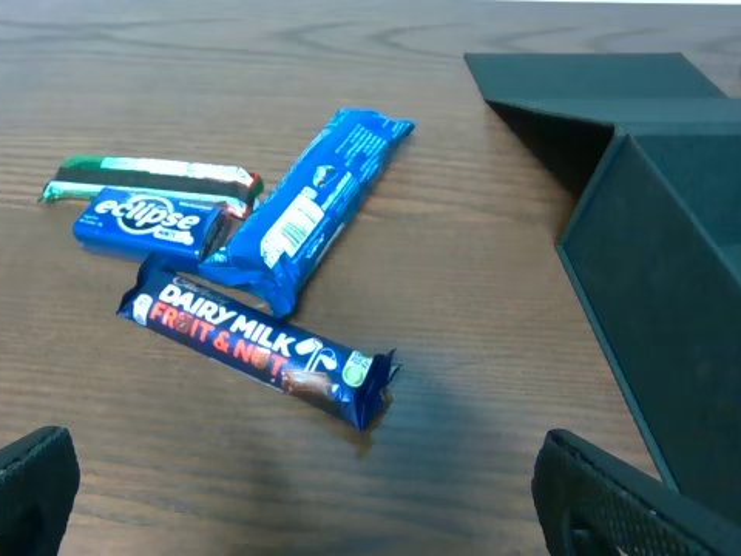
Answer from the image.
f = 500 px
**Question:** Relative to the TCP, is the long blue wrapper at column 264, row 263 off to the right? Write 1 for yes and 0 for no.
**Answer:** 0

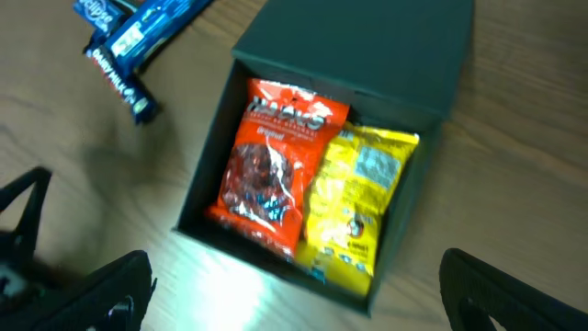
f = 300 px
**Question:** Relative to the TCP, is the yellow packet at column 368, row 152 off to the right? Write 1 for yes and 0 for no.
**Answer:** 1

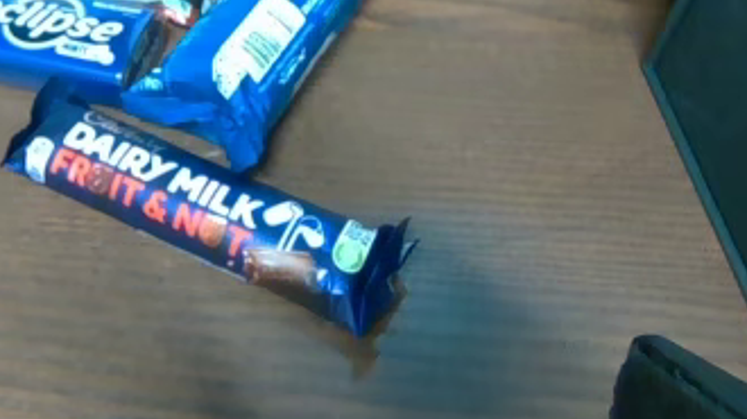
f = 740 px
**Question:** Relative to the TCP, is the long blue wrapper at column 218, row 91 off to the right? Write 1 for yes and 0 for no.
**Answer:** 0

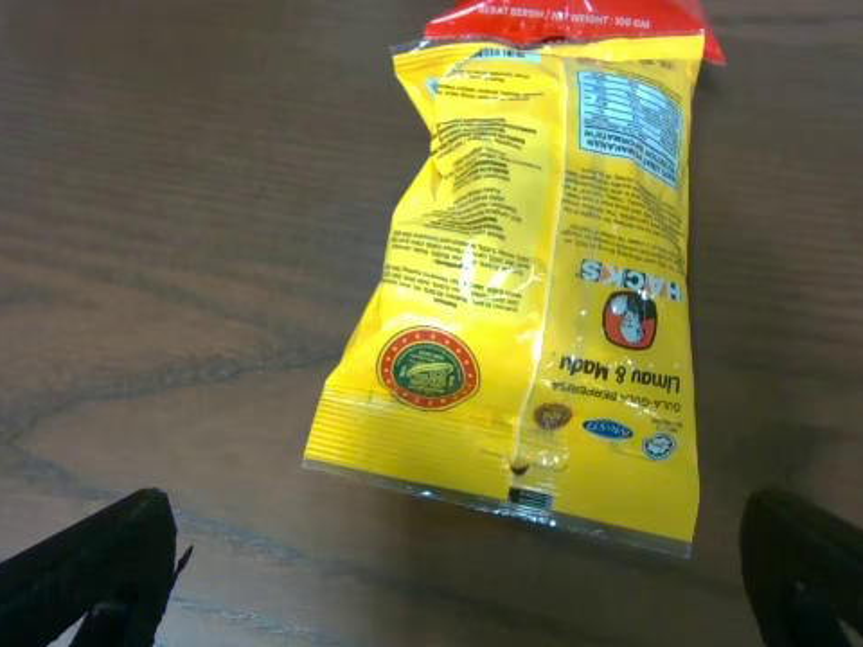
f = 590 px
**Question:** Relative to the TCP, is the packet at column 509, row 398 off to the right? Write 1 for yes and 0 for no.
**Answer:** 1

